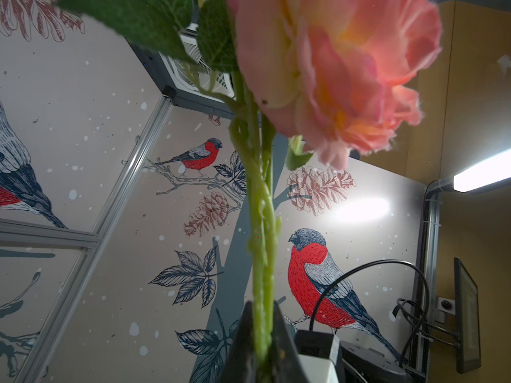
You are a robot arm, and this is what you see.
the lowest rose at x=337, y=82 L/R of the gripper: right
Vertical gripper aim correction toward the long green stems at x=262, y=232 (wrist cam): up
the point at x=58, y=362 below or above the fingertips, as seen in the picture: below
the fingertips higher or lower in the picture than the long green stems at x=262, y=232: lower
